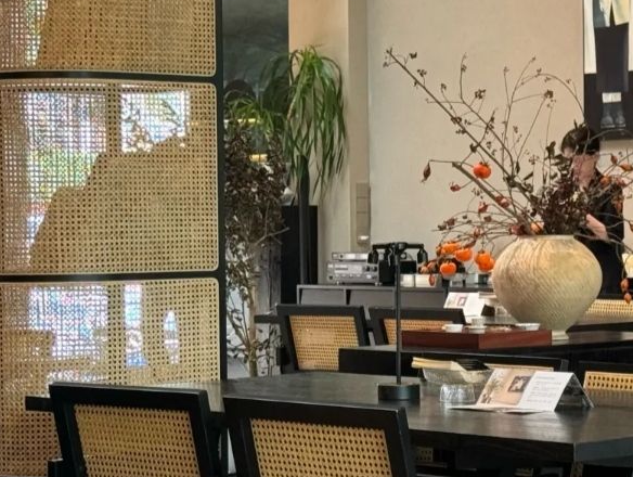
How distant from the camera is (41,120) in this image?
15.4 feet

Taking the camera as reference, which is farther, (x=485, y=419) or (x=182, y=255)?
(x=182, y=255)

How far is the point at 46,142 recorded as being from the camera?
4.68 meters

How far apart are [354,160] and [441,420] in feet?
26.4

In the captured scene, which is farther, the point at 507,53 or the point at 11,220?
the point at 507,53

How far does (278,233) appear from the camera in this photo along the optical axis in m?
11.1

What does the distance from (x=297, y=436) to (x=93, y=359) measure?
1.42 metres

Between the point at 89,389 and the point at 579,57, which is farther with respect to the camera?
the point at 579,57

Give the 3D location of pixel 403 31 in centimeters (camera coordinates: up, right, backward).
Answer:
(134, 57, -1151)

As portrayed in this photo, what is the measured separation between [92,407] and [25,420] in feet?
2.81

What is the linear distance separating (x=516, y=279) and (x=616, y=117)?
4.67 meters

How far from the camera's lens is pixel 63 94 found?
4.69 m

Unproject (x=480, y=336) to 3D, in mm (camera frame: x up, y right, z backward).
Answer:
(-304, 509, -5479)

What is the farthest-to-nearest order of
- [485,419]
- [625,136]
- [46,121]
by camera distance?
[625,136] > [46,121] > [485,419]

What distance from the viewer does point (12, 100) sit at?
4685 millimetres

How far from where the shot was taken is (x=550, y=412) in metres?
3.77

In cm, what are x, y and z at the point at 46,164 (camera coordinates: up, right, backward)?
(19, -71, -468)

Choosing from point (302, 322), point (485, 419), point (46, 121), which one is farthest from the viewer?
point (302, 322)

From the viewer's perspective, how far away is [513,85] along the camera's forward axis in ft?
35.6

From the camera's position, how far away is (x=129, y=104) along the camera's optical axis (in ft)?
15.6

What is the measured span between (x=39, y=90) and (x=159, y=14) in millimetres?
389

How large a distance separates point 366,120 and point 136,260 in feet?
23.2

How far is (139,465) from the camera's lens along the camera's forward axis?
3863 millimetres
